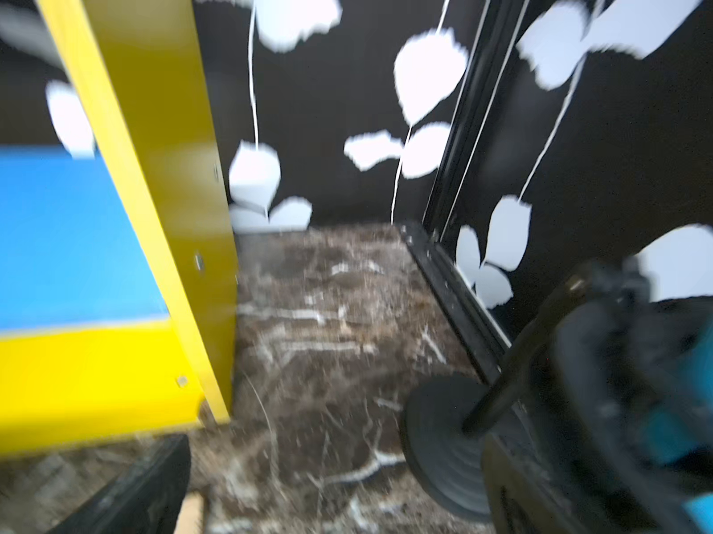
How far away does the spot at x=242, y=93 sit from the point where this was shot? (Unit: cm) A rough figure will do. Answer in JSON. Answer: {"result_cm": 36}
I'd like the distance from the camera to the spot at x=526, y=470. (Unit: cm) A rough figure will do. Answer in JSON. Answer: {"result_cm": 8}
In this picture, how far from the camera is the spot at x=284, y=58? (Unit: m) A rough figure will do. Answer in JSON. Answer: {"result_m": 0.35}
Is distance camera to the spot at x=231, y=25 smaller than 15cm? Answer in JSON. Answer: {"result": false}
